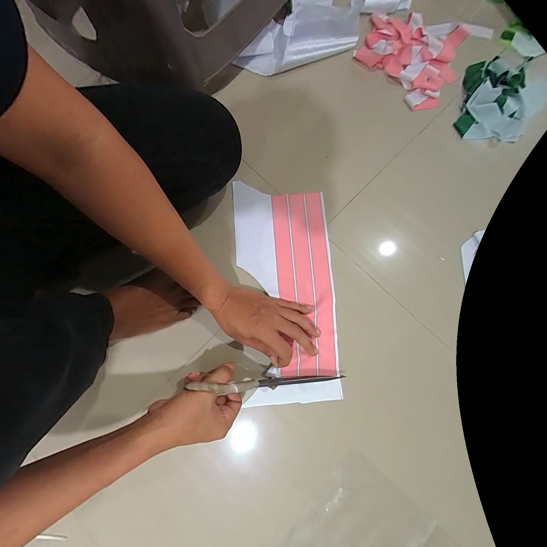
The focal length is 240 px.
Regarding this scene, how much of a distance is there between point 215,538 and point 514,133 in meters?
0.886

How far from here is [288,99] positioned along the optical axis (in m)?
0.596

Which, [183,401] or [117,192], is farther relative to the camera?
[183,401]

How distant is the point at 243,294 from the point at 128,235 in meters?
0.189

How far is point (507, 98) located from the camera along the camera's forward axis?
48.3 cm

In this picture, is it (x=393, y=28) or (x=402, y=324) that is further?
(x=393, y=28)

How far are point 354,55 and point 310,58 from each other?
9.8 centimetres

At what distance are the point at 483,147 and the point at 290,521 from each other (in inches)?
29.79

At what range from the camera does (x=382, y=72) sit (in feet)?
1.773

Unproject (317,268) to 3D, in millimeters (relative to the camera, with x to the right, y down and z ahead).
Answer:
(82, -9, 452)

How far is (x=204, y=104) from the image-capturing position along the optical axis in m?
0.390

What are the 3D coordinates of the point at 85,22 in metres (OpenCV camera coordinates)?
(-0.298, -0.397, 0.388)

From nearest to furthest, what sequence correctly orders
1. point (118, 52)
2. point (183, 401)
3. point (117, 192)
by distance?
point (117, 192), point (183, 401), point (118, 52)

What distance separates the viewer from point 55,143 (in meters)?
0.206

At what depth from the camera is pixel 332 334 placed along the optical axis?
1.401ft

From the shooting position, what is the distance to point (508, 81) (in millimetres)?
492

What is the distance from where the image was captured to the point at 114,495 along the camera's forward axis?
15.19 inches

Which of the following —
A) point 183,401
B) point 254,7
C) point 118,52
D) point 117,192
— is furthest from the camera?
point 254,7

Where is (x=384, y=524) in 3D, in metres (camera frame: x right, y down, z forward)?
(0.166, 0.377, 0.368)

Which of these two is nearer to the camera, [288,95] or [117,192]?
[117,192]

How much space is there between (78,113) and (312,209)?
359mm

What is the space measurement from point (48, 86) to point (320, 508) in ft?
1.943

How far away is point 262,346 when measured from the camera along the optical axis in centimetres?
39.4
